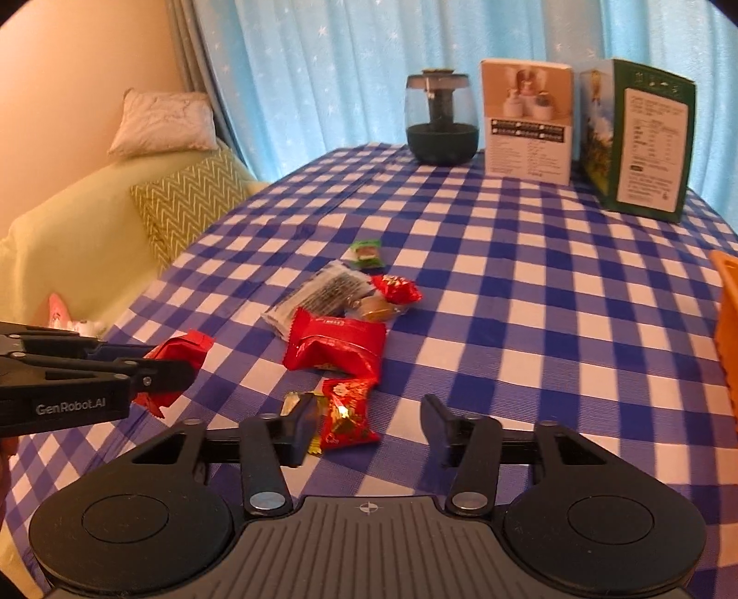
From the camera's viewpoint, the closer of pixel x=462, y=344 and pixel x=112, y=267 is pixel x=462, y=344.
The camera is separated from pixel x=343, y=167 by 59 cm.
The direct distance between pixel x=280, y=132 and pixel x=445, y=54 works out to 73 cm.
Measured from the camera, pixel x=445, y=54 is 62 cm away.
The photo places pixel x=229, y=364 at a depth of 25 cm.
The estimated distance from pixel x=462, y=344 to pixel x=354, y=376 is 8 cm.
